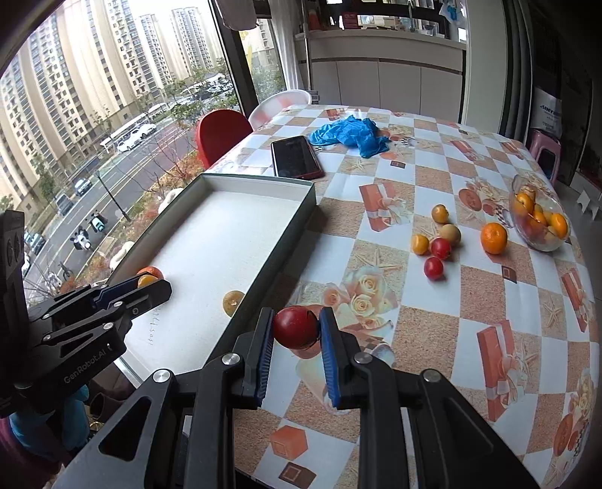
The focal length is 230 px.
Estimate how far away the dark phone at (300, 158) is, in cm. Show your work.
Physical size ≈ 7.9 cm
Opposite edges: (272, 164), (317, 155)
Size in the image = √((317 - 272)² + (164 - 155)²) = 46 px
Distance = focal length × physical size / size in the image = 230 × 7.9 / 46 = 39.5 cm
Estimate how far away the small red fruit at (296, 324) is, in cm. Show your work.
Physical size ≈ 2.3 cm
Opposite edges: (296, 305), (296, 350)
Size in the image = 350 - 305 = 45 px
Distance = focal length × physical size / size in the image = 230 × 2.3 / 45 = 11.8 cm
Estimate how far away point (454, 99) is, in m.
0.97
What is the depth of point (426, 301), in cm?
19.7
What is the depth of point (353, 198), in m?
0.30
